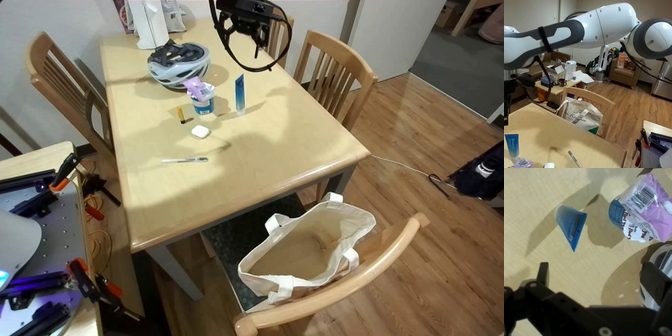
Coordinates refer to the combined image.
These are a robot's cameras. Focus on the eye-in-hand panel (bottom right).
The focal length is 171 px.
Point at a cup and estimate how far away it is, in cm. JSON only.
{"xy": [616, 212], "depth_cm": 33.9}
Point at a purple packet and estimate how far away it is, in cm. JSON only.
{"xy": [657, 213], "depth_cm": 27.1}
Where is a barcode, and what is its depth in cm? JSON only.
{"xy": [642, 198], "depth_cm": 26.9}
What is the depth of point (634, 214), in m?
0.281
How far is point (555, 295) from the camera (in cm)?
9.7
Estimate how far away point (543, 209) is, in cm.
34.7
